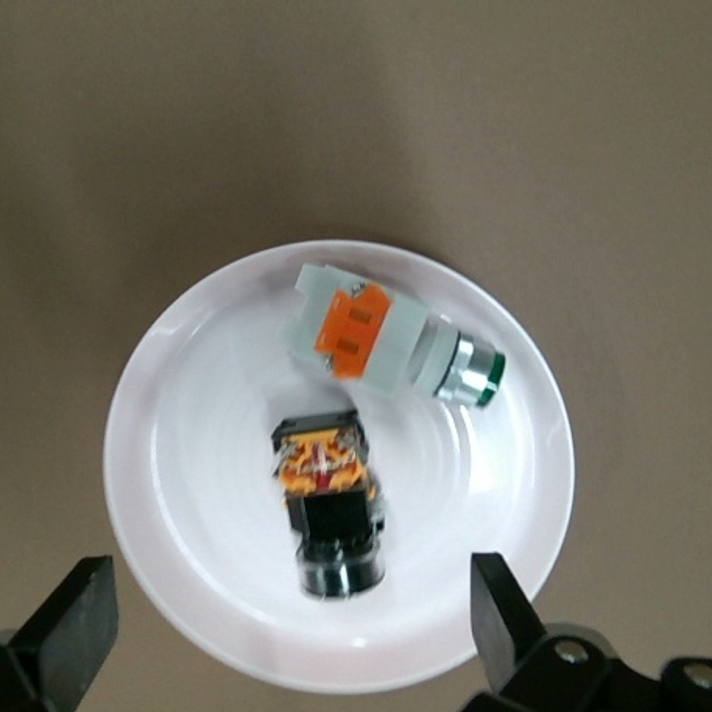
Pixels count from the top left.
**How far forward, along the gripper's axis, is the white plate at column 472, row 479 from the tips of the jaws?**
approximately 3.1 in

**how much do we shift the wrist sideways to center the fingers on the white plate**
2.7 in to the right

